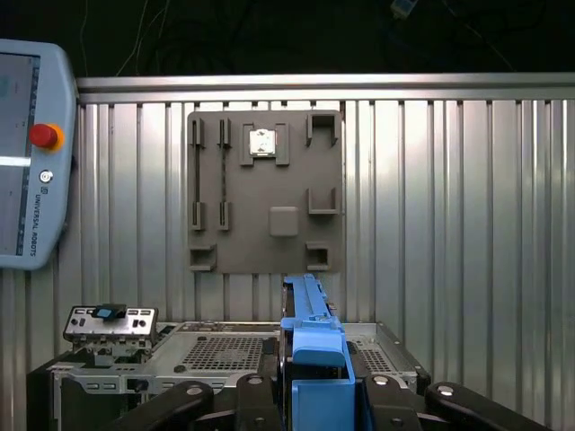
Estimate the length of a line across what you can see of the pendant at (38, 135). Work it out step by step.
Actual size ≈ 29.2 cm
Edge pixels: (38, 42), (38, 268)
Size in the image = 268 − 42 = 226 px
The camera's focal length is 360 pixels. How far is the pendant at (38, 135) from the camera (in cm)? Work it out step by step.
Depth = focal length × actual size ÷ size in the image = 360 × 29.2 ÷ 226 = 46.5 cm
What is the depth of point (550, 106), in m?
0.482
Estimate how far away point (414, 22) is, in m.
1.305
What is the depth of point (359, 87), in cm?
48.8
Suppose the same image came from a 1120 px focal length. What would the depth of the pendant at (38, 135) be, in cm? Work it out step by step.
Depth = focal length × actual size ÷ size in the image = 1120 × 29.2 ÷ 226 = 144.7 cm
